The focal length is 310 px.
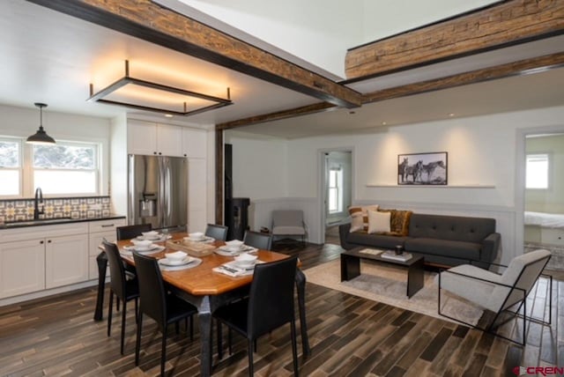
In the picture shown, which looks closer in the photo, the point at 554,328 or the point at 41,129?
the point at 554,328

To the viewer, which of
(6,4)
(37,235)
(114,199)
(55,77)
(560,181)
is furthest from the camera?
(560,181)

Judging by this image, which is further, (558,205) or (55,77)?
(558,205)

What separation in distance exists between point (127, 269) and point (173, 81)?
1.94 m

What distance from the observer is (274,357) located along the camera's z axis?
2523 mm

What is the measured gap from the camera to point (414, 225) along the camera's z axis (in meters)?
5.36

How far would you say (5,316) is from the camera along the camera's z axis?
3279 mm

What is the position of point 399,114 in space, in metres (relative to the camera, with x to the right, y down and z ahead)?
(1.81, -1.15, 4.75)

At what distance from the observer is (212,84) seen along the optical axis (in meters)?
3.16

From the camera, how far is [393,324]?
3.09 meters

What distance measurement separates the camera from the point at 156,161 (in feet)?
15.1

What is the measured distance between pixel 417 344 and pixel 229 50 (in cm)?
287

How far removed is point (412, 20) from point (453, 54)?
1.74 feet

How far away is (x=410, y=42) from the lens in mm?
2688

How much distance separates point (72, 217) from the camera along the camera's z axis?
448cm

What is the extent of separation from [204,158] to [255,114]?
50.8 inches

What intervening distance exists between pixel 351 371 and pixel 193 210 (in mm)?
3599

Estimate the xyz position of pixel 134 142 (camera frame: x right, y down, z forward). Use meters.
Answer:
(-2.13, -0.67, 4.45)

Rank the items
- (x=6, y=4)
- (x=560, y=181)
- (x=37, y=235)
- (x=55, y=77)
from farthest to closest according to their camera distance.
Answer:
(x=560, y=181)
(x=37, y=235)
(x=55, y=77)
(x=6, y=4)

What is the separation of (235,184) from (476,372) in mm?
5313

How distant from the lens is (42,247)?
377 centimetres

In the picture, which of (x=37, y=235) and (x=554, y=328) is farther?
(x=37, y=235)

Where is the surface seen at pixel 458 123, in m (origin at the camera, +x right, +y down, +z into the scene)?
(2.99, -1.10, 5.22)
